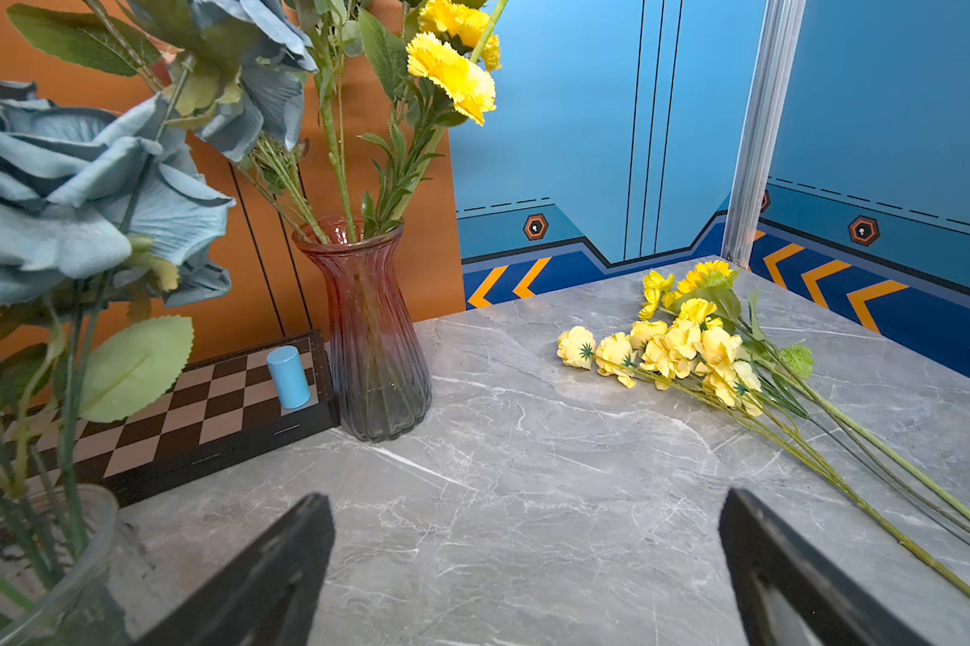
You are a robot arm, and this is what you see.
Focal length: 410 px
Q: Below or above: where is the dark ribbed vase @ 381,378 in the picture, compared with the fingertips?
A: The dark ribbed vase @ 381,378 appears above the fingertips in the picture.
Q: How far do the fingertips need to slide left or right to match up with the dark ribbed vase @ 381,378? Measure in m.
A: Should be 0.149 meters left.
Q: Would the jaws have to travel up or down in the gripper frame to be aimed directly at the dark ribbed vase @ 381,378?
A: It's down in the gripper's frame.
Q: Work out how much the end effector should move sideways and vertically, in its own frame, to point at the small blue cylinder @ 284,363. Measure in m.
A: It's 0.250 meters left and 0.170 meters down.
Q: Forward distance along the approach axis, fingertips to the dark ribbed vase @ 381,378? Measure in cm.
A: 26.4 centimeters.
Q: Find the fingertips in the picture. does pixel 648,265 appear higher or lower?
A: Pixel 648,265 is higher in the picture.
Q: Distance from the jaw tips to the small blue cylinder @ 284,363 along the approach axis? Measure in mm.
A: 275 millimeters more.
